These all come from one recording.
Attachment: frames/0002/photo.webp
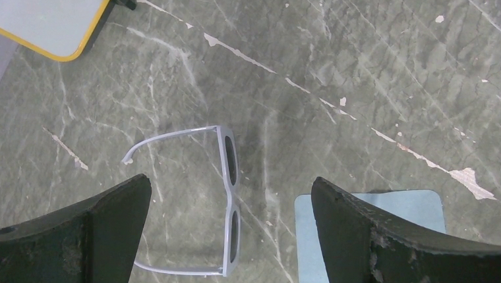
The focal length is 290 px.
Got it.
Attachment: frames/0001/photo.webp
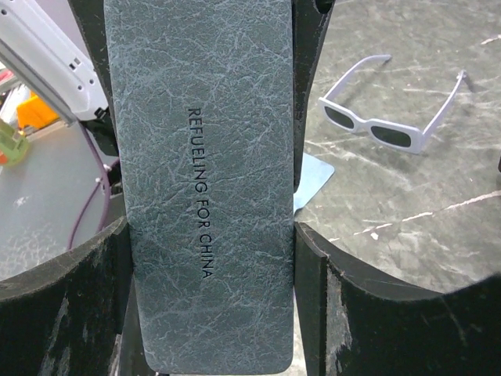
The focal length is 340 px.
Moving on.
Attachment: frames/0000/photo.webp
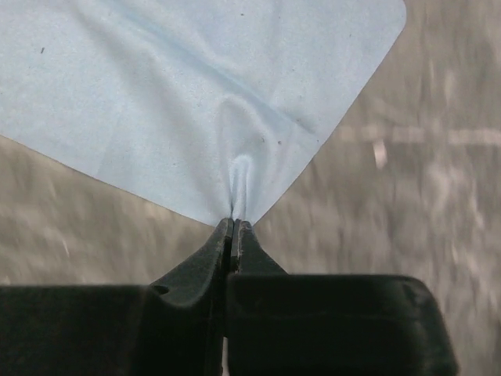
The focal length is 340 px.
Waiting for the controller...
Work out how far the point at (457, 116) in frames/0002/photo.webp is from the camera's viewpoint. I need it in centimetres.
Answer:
26
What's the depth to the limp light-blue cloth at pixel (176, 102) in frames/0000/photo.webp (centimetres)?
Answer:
14
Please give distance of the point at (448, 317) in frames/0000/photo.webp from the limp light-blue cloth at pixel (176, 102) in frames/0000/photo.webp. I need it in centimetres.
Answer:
17
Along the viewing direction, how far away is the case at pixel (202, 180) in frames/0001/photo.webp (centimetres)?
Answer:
13
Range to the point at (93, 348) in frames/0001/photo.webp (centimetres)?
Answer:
9
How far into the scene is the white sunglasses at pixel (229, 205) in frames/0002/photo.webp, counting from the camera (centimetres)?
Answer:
27
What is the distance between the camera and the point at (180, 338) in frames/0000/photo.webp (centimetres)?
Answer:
5
